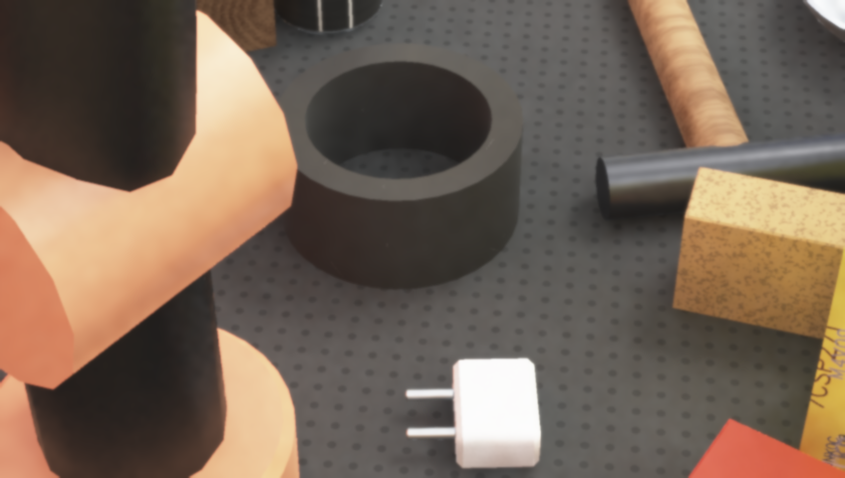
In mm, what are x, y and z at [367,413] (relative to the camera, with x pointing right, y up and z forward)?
(-21, -66, 652)

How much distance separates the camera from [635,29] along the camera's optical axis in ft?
2.72

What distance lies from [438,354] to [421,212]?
55 mm

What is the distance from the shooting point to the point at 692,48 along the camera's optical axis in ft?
2.54

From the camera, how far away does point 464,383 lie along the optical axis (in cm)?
63.8

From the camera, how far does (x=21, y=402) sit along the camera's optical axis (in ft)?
2.00

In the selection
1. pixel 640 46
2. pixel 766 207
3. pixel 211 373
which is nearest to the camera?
pixel 211 373

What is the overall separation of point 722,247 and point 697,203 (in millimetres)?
19

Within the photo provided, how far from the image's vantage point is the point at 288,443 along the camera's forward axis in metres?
0.60

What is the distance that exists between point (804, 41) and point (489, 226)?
8.52 inches

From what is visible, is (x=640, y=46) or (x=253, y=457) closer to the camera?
(x=253, y=457)

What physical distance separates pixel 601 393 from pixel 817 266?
95 millimetres

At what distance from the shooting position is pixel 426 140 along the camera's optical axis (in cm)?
75.9

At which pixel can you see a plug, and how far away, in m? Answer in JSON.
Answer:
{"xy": [488, 413], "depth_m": 0.627}

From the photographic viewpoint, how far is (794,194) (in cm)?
66.6

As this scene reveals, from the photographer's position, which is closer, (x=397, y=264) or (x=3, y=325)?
(x=3, y=325)

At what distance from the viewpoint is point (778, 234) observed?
0.65 metres

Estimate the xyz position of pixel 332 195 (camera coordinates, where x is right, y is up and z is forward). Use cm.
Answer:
(-3.5, 1.7, 67.5)
